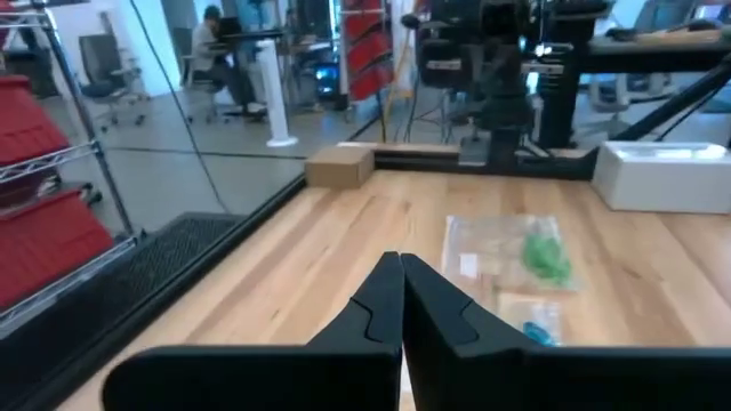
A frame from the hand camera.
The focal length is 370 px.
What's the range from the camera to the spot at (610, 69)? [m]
0.930 meters

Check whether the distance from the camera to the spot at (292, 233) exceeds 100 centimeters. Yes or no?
No

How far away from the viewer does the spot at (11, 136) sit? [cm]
92.9 centimeters

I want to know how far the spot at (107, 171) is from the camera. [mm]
1125 millimeters

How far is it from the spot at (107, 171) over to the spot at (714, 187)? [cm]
142.9 centimeters

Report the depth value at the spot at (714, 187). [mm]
518 millimeters

